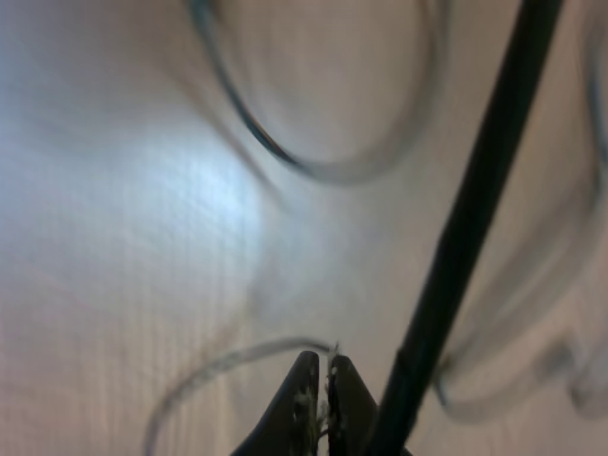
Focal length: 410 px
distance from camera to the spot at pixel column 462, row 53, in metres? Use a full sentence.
The z-distance from the camera to the spot at pixel column 462, row 53 is 0.194 m.

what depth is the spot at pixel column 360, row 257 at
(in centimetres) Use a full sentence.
Relative to the camera, the spot at pixel column 360, row 257 sits at a depth of 23.3 cm.

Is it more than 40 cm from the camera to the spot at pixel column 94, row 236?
No.

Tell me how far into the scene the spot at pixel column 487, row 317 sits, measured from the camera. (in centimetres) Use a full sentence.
Looking through the camera, the spot at pixel column 487, row 317 is about 29.4 cm away.

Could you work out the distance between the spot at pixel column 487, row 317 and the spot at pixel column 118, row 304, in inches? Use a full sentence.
The spot at pixel column 487, row 317 and the spot at pixel column 118, row 304 are 9.6 in apart.

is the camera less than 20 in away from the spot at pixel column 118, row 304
Yes.

